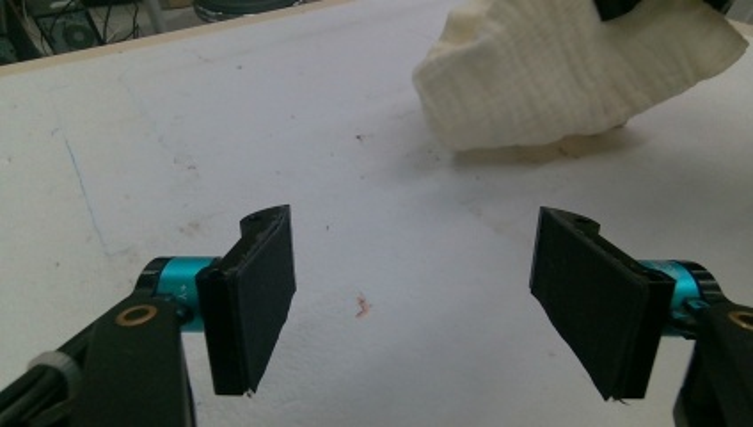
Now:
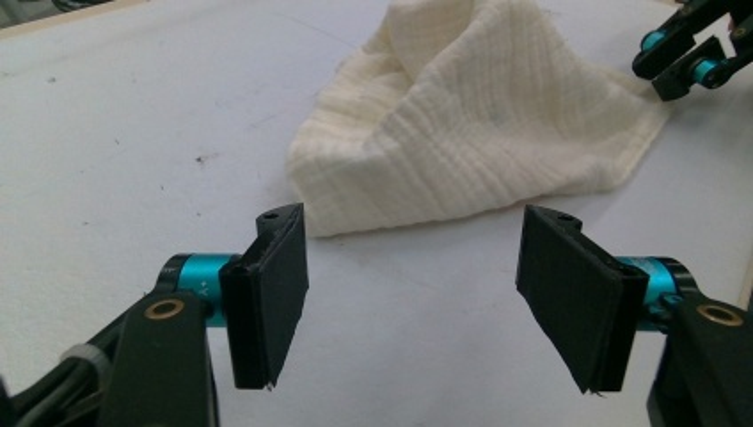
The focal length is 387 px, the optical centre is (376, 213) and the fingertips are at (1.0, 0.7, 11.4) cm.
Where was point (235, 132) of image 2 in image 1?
[384, 119]
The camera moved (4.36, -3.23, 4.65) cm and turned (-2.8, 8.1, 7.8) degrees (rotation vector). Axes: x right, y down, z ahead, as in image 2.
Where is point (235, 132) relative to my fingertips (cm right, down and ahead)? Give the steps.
In image 1: (384, 119)
Lens distortion: small
With the camera's turn undone = (384, 119) rotated by (2.8, -8.1, -7.8) degrees = (314, 101)
Shift in x = 314 - 235 = 79 px
Pixels from centre = 314 - 376 = -62 px
Depth = (focal length * move right - pixels from centre * move ahead) / shift = (387 * 4.36 - (-62) * 4.65) / 79 = (1687.32 - (-288.3)) / 79 = 1975.62 / 79 = 25.0 cm
Right of the camera = (x - centre x) * depth / focal length = (235 - 376) * 25.0 / 387 = -9.1 cm
Down from the camera = (y - centre y) * depth / focal length = (132 - 213) * 25.0 / 387 = -5.2 cm
From the fingertips = (right, down, depth) - fingertips = (-9.1, -5.2, 25.0) - (1.0, 0.7, 11.4) = (-10.1, -5.9, 13.6) cm
Would the fingertips close on that exact spot? no
